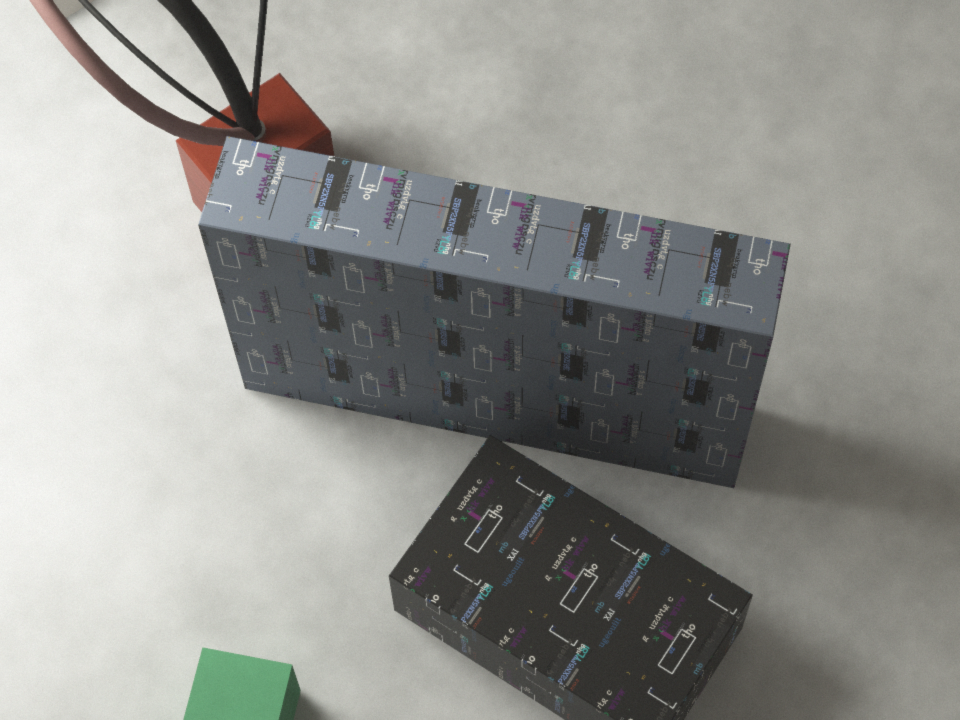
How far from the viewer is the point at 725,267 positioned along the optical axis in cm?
105.8

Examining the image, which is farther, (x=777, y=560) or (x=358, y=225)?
(x=777, y=560)

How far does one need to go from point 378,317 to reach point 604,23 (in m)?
0.34

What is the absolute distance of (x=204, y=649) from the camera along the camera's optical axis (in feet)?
3.74

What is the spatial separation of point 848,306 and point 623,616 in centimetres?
26.7

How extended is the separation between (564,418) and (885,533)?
0.655ft

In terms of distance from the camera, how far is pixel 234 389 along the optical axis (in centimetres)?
126.1

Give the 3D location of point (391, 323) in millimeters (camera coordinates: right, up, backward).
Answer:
(-47, 20, -1129)

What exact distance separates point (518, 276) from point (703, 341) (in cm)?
9.9

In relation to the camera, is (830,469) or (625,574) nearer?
(625,574)

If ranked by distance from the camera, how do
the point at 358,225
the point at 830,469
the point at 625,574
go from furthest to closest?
the point at 830,469 → the point at 625,574 → the point at 358,225

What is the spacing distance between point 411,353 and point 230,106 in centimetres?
20.7

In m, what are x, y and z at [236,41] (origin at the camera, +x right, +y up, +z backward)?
(-0.158, 0.206, -1.365)

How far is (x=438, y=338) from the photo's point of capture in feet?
3.72

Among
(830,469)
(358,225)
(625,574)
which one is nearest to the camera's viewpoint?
(358,225)

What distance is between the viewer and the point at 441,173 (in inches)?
52.01

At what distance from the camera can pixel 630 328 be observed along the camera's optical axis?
1069mm

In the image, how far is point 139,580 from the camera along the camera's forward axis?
1211 mm

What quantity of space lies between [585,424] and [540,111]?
244 millimetres

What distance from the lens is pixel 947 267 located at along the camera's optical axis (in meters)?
1.29

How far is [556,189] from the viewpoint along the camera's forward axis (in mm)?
1315

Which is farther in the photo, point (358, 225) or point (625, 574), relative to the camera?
point (625, 574)

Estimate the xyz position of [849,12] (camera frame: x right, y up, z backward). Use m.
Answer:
(0.240, 0.226, -1.367)
